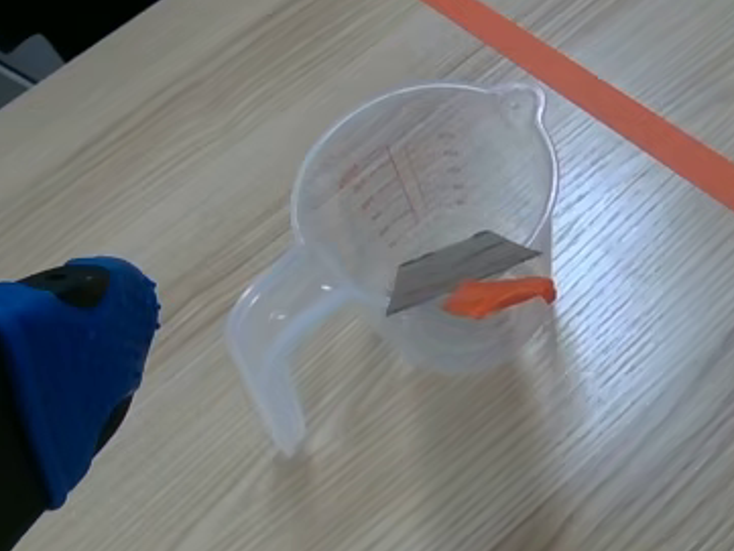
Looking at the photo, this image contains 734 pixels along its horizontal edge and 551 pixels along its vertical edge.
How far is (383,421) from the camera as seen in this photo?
1.071 ft

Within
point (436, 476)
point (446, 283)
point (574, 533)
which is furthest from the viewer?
point (436, 476)

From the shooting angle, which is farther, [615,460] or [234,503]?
[234,503]

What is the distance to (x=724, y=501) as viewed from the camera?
0.905 ft

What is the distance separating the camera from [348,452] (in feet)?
1.063

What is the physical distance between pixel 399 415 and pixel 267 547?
0.072 m

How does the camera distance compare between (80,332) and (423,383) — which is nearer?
(80,332)

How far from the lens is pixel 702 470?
0.929 ft

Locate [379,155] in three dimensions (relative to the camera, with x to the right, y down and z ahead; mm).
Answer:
(5, -47, 311)

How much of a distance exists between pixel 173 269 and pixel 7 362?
315 millimetres

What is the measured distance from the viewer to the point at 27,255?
429mm

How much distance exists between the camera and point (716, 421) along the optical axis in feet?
0.953

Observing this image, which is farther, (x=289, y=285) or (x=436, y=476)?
(x=436, y=476)

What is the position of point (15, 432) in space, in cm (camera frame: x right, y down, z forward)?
(-3.8, 1.7, 9.0)

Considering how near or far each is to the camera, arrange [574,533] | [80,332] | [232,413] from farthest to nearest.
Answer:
[232,413], [574,533], [80,332]

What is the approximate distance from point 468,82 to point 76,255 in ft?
0.728

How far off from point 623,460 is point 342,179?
14.9 centimetres

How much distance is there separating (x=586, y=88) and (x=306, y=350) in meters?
0.187

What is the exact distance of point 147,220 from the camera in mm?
419

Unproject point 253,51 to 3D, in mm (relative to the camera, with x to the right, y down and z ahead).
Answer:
(-66, -131, 468)

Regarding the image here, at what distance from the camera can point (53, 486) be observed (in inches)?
3.76

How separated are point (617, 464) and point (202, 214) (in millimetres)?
235

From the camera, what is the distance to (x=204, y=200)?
416 millimetres
